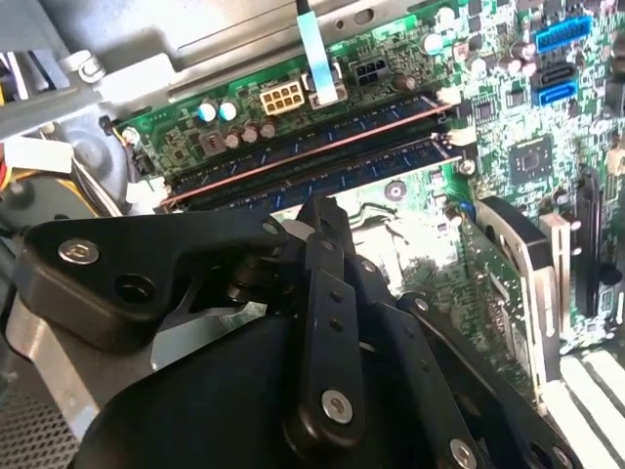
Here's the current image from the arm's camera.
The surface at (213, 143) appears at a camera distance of 7.4 in.
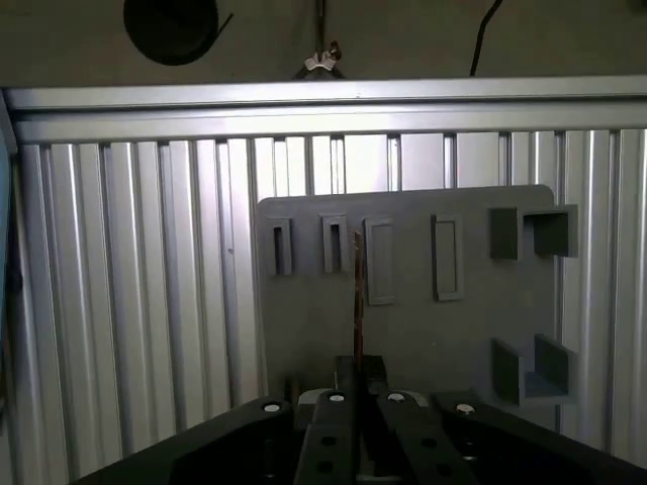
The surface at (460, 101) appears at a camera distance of 10.9 in.
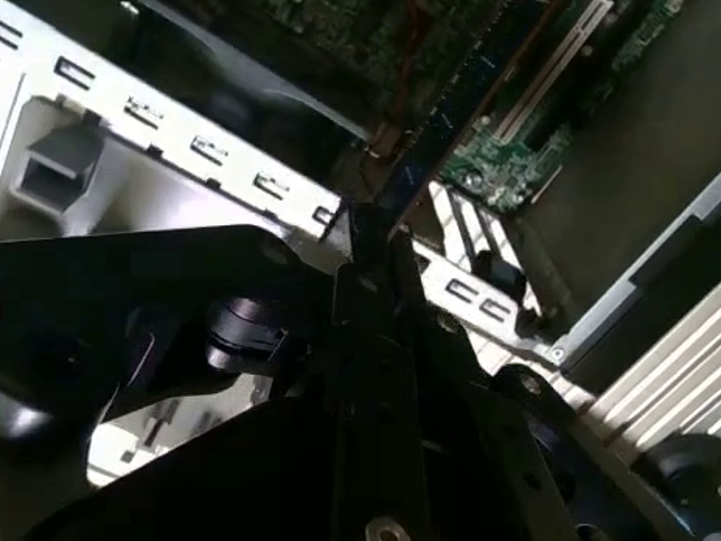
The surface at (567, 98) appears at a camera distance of 13.3 in.
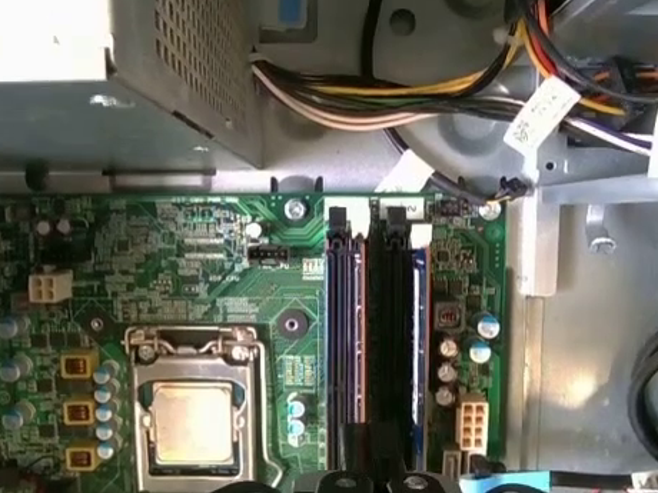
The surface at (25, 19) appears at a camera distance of 2.7 in.
